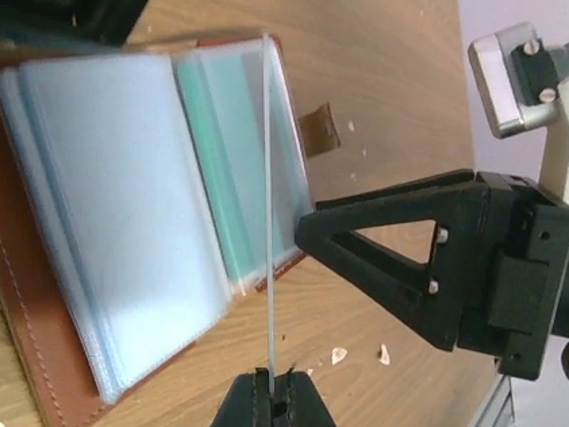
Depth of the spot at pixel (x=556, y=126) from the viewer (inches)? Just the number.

8.1

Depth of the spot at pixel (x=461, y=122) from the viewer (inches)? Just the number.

23.1

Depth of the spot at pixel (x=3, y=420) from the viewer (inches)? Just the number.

5.2

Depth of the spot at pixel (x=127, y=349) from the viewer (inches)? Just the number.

6.0

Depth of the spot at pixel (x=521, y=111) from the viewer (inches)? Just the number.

8.0

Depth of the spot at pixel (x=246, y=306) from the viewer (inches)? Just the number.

8.9

